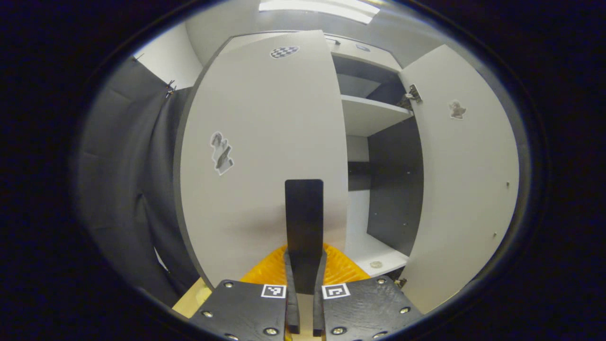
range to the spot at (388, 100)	378 mm
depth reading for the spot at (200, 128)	202 mm
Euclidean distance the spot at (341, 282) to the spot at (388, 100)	530 mm
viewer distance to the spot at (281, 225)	212 mm
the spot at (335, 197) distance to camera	221 mm
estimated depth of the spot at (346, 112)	345 mm
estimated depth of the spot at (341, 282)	72 mm
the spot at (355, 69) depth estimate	324 mm
